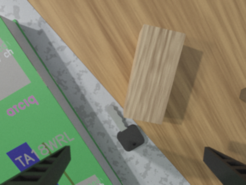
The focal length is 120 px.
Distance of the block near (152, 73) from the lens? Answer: Approximately 3.9in.
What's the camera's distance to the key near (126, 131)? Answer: Maybe 4.9in.
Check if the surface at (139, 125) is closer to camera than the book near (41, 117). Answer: no
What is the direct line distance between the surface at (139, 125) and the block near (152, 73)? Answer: About 2.4in.
